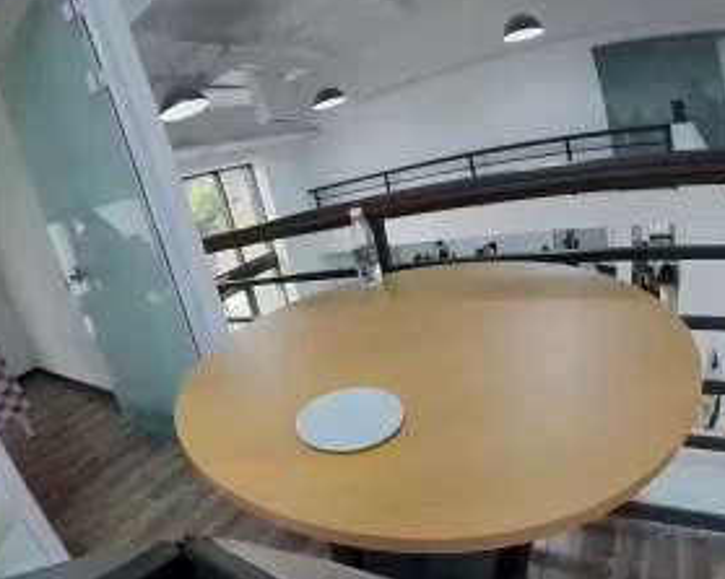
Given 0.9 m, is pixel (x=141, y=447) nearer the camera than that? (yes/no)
no
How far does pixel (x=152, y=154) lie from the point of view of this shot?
Relative to the camera, pixel (x=152, y=154) sits at a depth of 1.35 m.
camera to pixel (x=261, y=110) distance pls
The range from the camera to pixel (x=261, y=110) is 4.38 m.
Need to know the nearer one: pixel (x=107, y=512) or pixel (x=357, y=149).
Checking pixel (x=107, y=512) against pixel (x=357, y=149), the one with less depth is pixel (x=107, y=512).
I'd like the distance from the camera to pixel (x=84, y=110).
The range from the camera to pixel (x=84, y=110) is 1.29 m.
